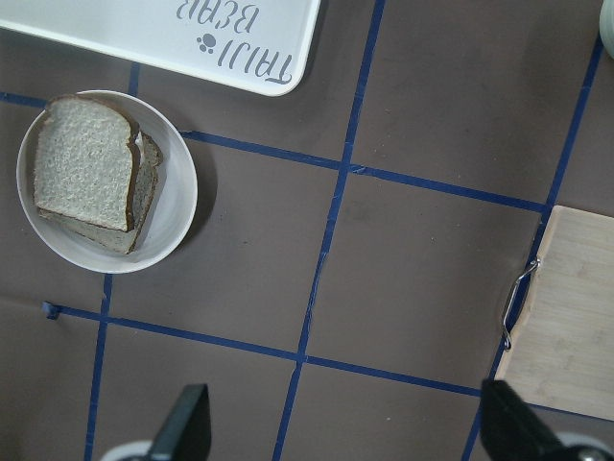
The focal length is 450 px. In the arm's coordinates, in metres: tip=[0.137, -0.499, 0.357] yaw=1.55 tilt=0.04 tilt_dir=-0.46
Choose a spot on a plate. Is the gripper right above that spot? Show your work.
Plate: pixel (174, 206)
Spot straight below the gripper: (325, 235)
Gap right in the picture ≈ -0.171 m
Gap up in the picture ≈ 0.038 m
Picture right, in the arm's axes = (cos(yaw), sin(yaw)) = (cos(1.55), sin(1.55)) = (0.021, 1.000)
Picture up, in the arm's axes = (-sin(yaw), cos(yaw)) = (-1.000, 0.021)
Move = gap right · picture right + gap up · picture up = -0.171 · (0.021, 1.000) + 0.038 · (-1.000, 0.021) = (-0.042, -0.170) m
Target = tip + move = (0.137, -0.499) + (-0.042, -0.170) = (0.095, -0.669) m
Length of the move = √((-0.042)² + (-0.170)²) = 0.175 m
Lined up (within 0.02 m)? 0.175 ≥ 0.02, so no
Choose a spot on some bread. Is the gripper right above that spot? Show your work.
Bread: pixel (88, 154)
Spot straight below the gripper: (325, 235)
Gap right in the picture ≈ -0.241 m
Gap up in the picture ≈ 0.097 m
Picture right, in the arm's axes = (cos(yaw), sin(yaw)) = (cos(1.55), sin(1.55)) = (0.021, 1.000)
Picture up, in the arm's axes = (-sin(yaw), cos(yaw)) = (-1.000, 0.021)
Move = gap right · picture right + gap up · picture up = -0.241 · (0.021, 1.000) + 0.097 · (-1.000, 0.021) = (-0.102, -0.239) m
Target = tip + move = (0.137, -0.499) + (-0.102, -0.239) = (0.035, -0.738) m
Length of the move = √((-0.102)² + (-0.239)²) = 0.260 m
Lined up (within 0.02 m)? 0.260 ≥ 0.02, so no
